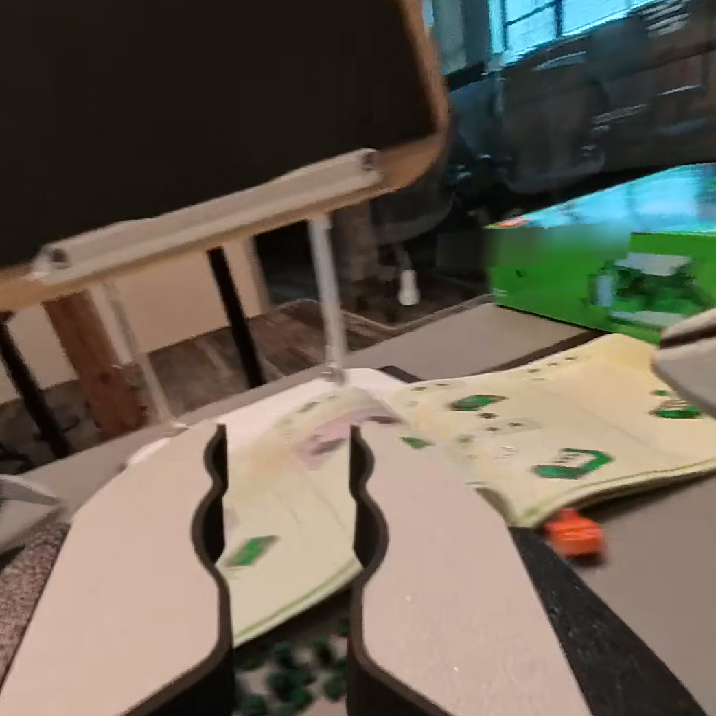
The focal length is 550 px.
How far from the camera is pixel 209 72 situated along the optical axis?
13.65 inches

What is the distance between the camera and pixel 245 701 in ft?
0.611

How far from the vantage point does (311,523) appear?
0.267 m

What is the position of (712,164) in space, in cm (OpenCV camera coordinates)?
(31.3, -16.2, 59.7)

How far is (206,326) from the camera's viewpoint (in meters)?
3.833

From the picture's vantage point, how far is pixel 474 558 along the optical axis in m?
0.086

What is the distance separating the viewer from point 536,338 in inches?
19.71

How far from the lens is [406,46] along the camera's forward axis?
0.398m

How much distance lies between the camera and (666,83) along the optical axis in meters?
3.661

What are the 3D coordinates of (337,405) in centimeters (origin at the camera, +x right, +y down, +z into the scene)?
(-1.7, 3.5, 36.6)

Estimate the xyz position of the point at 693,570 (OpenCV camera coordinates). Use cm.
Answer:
(13.1, 8.7, 22.6)

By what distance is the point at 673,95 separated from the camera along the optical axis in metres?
3.595
